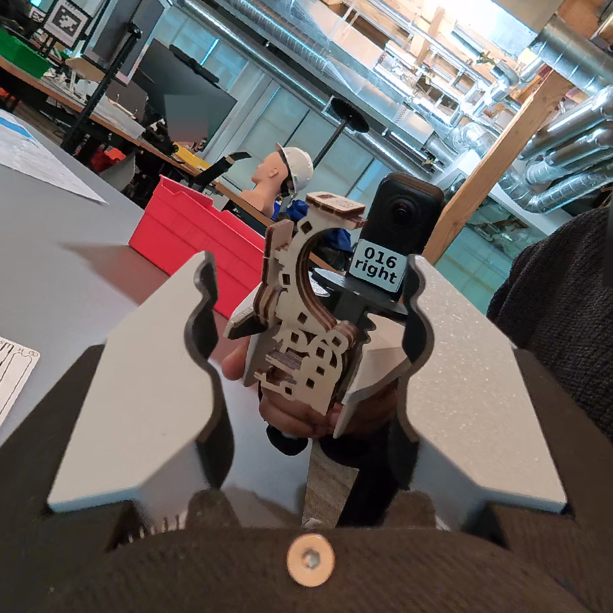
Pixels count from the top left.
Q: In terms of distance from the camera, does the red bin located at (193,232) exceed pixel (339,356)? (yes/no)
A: yes
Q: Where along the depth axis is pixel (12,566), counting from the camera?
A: approx. 0.2ft
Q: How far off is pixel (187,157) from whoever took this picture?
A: approx. 13.3ft
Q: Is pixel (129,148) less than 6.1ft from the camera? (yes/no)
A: no
